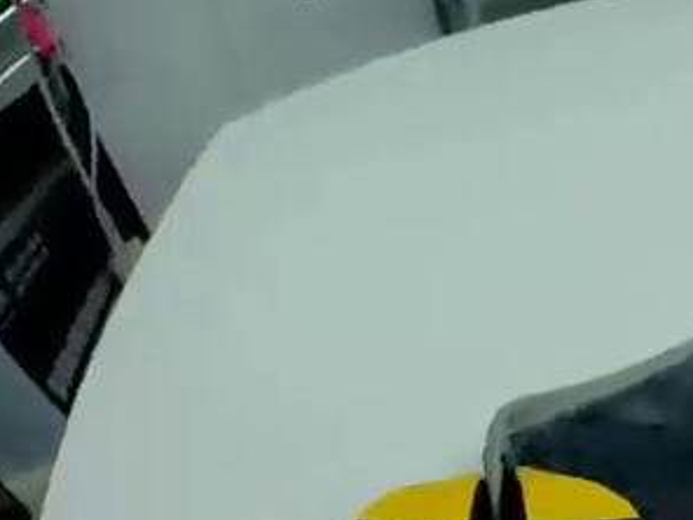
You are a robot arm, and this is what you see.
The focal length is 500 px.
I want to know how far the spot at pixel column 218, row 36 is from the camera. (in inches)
Approximately 81.4 inches.
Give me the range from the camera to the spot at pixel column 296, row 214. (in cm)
Depth: 32.2 centimetres.
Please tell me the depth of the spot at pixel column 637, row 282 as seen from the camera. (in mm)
Depth: 152 millimetres.
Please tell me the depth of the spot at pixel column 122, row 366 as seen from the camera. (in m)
I'd estimate 0.260 metres.
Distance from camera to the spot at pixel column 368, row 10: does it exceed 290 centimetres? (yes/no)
No.
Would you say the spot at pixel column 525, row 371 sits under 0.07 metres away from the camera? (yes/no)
No.
